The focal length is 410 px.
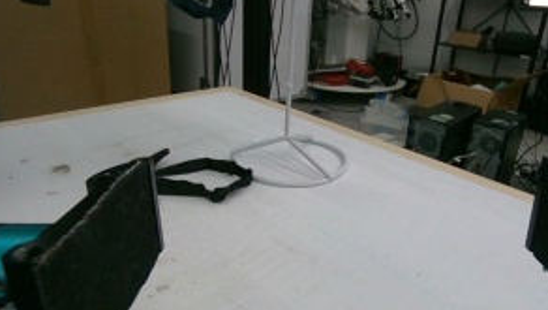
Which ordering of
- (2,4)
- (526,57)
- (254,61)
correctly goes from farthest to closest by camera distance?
(526,57) > (2,4) > (254,61)

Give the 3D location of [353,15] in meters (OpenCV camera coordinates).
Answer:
(0.573, -0.991, 2.886)

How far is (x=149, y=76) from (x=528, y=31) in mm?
2541

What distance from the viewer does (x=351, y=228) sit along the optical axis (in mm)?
359

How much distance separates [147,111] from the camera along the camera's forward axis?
2.110 feet

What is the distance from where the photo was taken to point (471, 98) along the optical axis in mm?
2334

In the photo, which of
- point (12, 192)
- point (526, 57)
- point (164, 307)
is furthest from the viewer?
point (526, 57)

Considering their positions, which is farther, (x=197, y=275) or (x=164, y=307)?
(x=197, y=275)

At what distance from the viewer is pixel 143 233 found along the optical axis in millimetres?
80

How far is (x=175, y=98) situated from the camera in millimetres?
723

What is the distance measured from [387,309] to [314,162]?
0.212 m

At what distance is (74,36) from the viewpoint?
1.805 meters

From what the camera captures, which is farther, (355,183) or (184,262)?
(355,183)

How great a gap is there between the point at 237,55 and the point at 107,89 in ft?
2.463

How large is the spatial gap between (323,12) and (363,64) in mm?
478

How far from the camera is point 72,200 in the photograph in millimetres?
395

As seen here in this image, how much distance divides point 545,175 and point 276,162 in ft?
1.333

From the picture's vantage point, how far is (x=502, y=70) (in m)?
2.807

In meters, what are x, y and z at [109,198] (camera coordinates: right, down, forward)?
(-0.027, 0.007, 0.069)

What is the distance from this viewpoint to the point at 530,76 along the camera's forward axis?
7.559 ft

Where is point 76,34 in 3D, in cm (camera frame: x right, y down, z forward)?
(-84.4, -51.5, 180.4)

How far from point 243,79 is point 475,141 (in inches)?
38.90

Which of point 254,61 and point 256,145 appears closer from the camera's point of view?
point 256,145
